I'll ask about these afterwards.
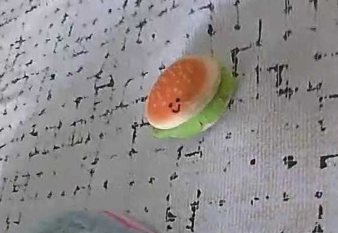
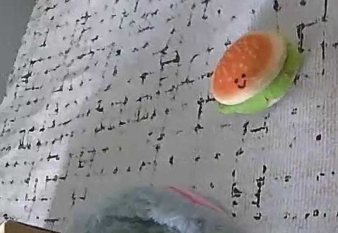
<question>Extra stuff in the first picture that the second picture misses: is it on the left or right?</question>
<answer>Right.</answer>
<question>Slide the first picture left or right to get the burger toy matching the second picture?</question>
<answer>Right.</answer>
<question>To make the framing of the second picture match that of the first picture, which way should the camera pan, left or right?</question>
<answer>Right.</answer>
